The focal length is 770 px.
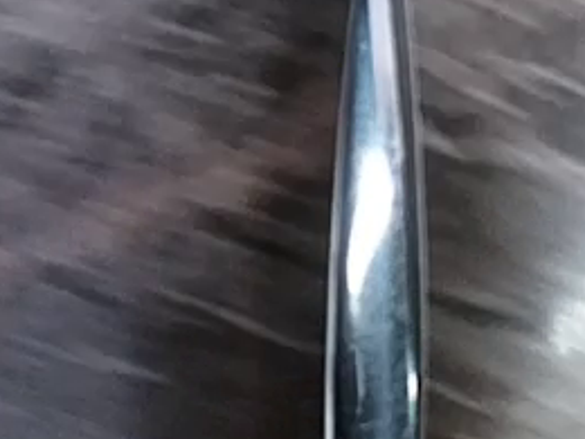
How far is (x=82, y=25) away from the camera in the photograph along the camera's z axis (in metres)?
0.075

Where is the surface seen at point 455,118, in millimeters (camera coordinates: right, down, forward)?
(16, -10, 76)

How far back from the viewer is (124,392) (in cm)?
8.9

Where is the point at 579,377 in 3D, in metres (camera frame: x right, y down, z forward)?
(0.034, 0.019, 0.085)

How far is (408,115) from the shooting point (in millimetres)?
73

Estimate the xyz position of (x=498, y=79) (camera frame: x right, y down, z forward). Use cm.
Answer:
(2.1, -1.4, 7.5)

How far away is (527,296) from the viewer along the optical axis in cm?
8.2

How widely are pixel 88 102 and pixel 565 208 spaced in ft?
0.169

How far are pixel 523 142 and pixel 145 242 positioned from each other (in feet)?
0.136

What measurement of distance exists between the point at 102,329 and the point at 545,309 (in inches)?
1.98

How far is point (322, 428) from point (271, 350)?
0.012m

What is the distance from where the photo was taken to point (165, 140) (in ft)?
0.258

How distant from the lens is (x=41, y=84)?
0.077 m

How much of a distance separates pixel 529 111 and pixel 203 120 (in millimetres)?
33

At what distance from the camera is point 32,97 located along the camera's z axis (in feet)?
0.256

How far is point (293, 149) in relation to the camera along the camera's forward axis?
7.8 centimetres

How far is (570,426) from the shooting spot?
3.46 inches
